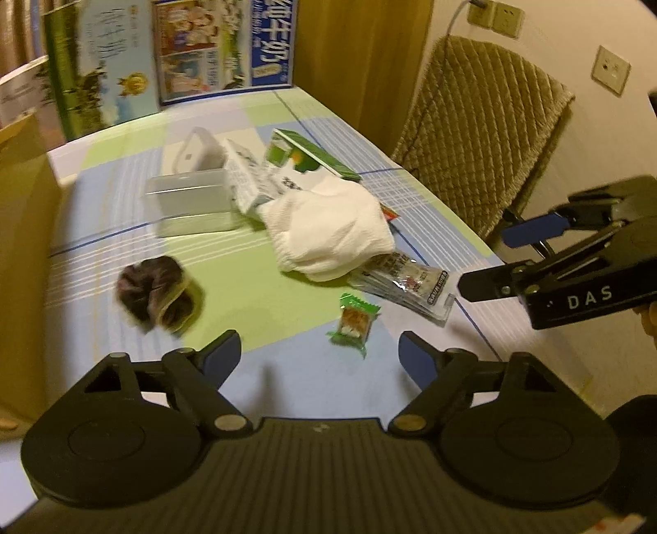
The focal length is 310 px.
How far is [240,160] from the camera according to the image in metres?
0.321

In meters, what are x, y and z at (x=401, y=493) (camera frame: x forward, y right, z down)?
(0.040, 0.014, 0.040)

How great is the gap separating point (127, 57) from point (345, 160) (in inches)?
17.77

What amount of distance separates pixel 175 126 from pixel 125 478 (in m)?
0.543

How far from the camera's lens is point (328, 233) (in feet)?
0.799

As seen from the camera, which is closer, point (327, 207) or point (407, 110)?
point (327, 207)

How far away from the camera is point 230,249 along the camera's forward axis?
28.0cm

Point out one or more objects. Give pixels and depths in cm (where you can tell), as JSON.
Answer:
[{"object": "long clear snack packet", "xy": [407, 282]}, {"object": "white carton", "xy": [254, 176], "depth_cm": 30.5}, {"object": "small candy", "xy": [352, 325], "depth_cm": 22.5}, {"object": "open clear plastic container", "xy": [192, 196]}, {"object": "green box", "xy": [315, 154], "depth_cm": 30.2}, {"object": "soft white knitted glove", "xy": [328, 235], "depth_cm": 24.3}]

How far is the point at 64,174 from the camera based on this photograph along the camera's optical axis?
0.345 meters

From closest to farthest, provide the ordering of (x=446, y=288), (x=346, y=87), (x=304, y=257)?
1. (x=304, y=257)
2. (x=446, y=288)
3. (x=346, y=87)

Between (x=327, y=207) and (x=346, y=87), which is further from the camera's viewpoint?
(x=346, y=87)

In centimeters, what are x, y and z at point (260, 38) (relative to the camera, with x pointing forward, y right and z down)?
(50.8, -12.5, -46.3)

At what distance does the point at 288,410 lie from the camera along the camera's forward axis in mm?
186

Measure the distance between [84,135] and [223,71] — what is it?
0.319m

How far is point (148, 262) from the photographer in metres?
0.218

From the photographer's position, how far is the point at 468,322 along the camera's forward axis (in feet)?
0.808

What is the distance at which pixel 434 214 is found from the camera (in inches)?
13.59

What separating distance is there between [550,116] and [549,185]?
0.173 m
